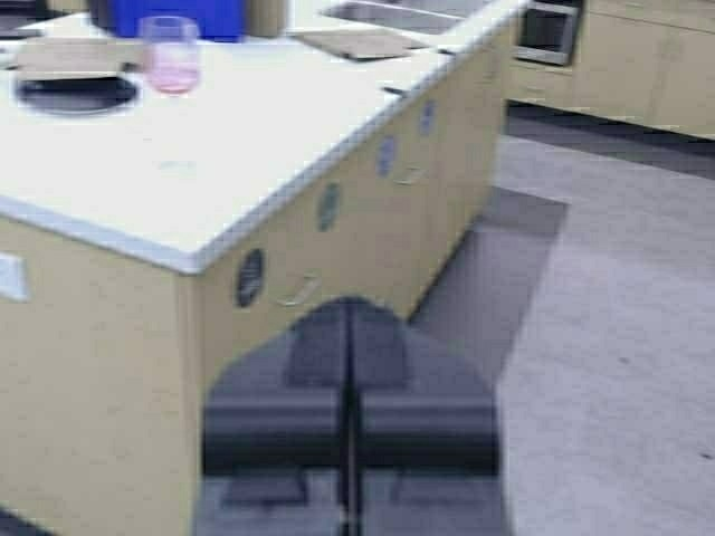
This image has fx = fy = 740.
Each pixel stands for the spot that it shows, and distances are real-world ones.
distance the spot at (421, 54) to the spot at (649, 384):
118.4 cm
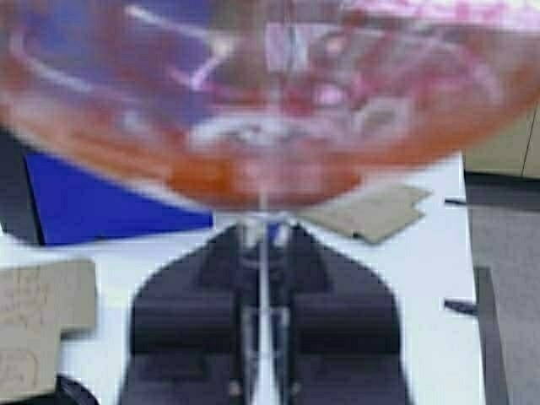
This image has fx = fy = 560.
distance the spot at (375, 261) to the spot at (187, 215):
33.1 cm
